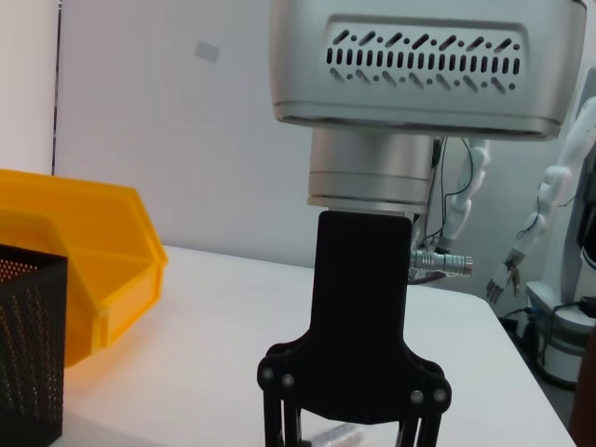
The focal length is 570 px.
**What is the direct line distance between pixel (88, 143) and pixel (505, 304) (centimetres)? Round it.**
~255 centimetres

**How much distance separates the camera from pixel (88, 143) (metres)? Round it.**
0.77 metres.

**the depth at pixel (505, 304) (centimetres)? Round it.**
287 centimetres.

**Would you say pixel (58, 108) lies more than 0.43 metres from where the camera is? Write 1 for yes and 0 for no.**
1

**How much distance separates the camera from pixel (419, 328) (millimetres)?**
585 millimetres from the camera.

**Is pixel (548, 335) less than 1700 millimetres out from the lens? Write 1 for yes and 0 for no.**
0

